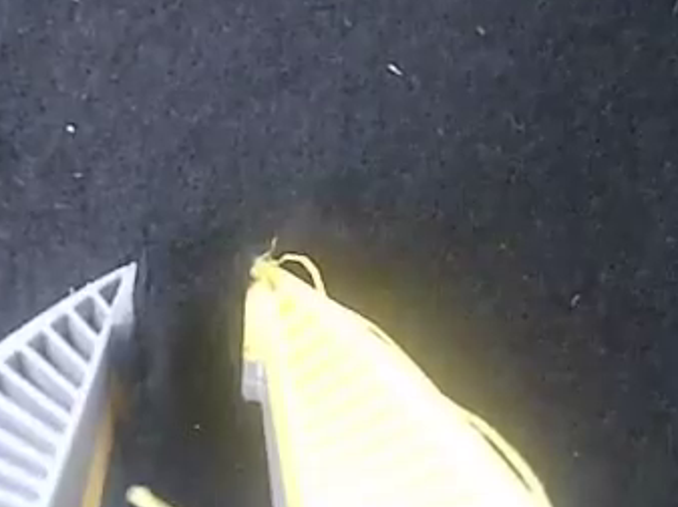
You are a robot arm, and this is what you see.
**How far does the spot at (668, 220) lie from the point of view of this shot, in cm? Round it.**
About 14 cm from the camera.

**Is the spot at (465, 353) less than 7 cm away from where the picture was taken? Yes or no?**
No.

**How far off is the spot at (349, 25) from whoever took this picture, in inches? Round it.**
Estimated at 5 in.

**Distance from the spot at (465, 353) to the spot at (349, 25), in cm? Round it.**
About 5 cm, straight-line.

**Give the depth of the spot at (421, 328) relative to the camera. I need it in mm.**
The depth is 140 mm.

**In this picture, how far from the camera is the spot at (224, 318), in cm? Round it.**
About 14 cm.

